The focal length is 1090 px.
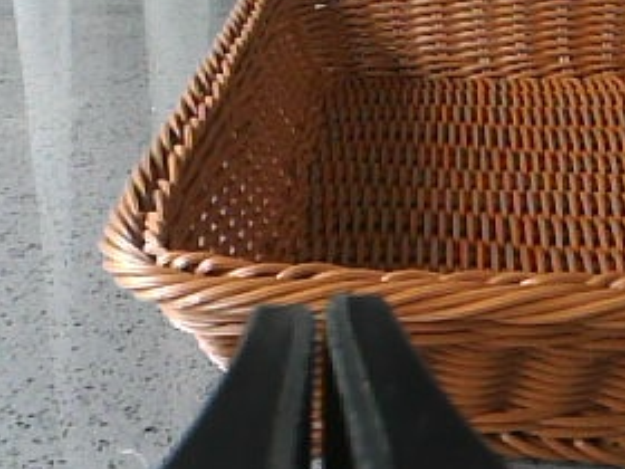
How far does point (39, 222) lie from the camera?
1.466 ft

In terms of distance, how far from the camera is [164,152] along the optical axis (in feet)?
1.12

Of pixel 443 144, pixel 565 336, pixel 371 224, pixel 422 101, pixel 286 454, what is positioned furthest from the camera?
pixel 422 101

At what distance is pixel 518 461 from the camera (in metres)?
0.30

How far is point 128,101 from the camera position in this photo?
1.857ft

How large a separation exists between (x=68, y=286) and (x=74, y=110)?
183mm

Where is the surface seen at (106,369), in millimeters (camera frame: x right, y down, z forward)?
(-64, 42, 353)

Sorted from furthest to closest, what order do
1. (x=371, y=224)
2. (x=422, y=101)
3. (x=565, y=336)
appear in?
(x=422, y=101) > (x=371, y=224) > (x=565, y=336)

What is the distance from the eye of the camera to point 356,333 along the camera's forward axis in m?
0.10

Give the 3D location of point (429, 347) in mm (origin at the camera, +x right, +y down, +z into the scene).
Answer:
(29, 27, 274)

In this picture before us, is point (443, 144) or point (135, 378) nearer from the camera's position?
point (135, 378)

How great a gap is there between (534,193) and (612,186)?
0.104ft

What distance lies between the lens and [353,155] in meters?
0.47

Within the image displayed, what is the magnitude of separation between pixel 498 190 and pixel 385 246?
0.204ft

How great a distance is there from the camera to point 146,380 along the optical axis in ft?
1.14

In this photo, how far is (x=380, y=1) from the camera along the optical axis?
544 millimetres

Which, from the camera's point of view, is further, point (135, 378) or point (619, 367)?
point (135, 378)

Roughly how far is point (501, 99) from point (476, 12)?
0.05m

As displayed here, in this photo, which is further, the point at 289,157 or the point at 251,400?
the point at 289,157

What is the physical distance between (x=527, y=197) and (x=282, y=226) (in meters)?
0.10

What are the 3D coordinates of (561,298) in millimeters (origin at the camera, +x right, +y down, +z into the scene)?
(58, 15, 256)

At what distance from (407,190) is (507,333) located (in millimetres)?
176

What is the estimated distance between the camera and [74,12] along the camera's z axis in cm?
72.4
